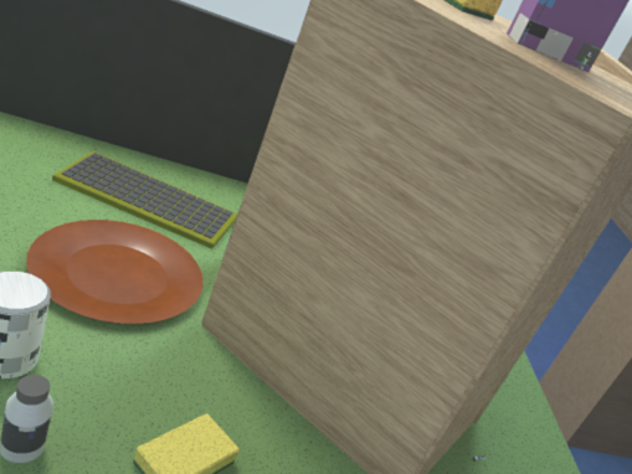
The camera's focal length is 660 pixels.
[INFO] depth of the can @ (8,324): 76.5 cm
[INFO] distance from camera to the spot at (41,196): 114.3 cm
[INFO] the spot at (460,237)-the spot at (277,360) closer to camera: the spot at (460,237)
[INFO] the keyboard @ (147,199) camera range: 121.3 cm
[INFO] depth of the sponge @ (185,457): 76.8 cm
